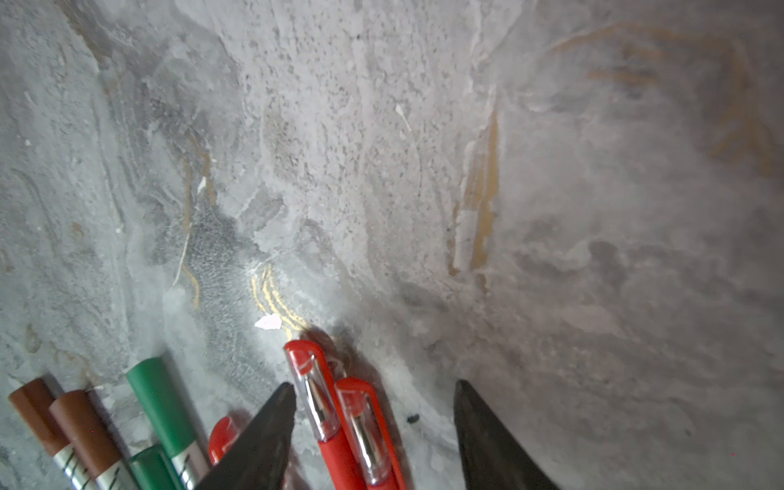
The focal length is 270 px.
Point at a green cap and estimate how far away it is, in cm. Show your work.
Pixel: (148, 376)
Endpoints: (141, 362), (184, 449)
Apparent size = sqrt((184 - 141)^2 + (449 - 362)^2) = 97 px
True size: about 4.2 cm
Depth = focal length * true size / apparent size = 270 * 4.2 / 97 = 11.7 cm
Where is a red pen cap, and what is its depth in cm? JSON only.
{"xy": [311, 373], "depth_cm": 10.4}
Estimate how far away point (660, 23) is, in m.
0.07
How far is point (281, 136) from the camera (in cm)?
10.6
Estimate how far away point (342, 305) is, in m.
0.11
